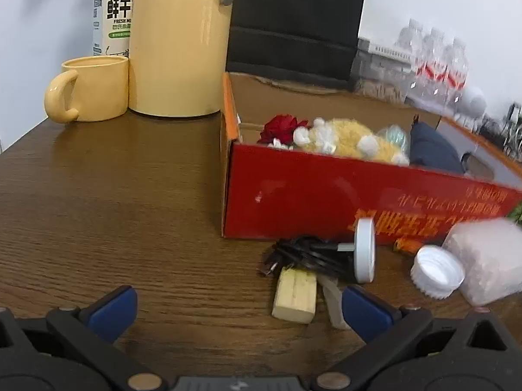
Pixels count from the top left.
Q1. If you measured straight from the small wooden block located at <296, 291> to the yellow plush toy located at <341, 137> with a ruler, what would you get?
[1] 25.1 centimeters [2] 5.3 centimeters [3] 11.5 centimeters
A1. [3] 11.5 centimeters

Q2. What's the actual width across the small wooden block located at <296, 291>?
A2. 2.2 centimeters

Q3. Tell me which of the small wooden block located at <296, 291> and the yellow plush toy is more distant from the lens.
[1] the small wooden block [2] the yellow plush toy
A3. [2] the yellow plush toy

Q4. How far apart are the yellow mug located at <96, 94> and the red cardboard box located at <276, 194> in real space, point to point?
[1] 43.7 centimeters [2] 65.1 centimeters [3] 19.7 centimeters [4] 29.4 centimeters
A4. [4] 29.4 centimeters

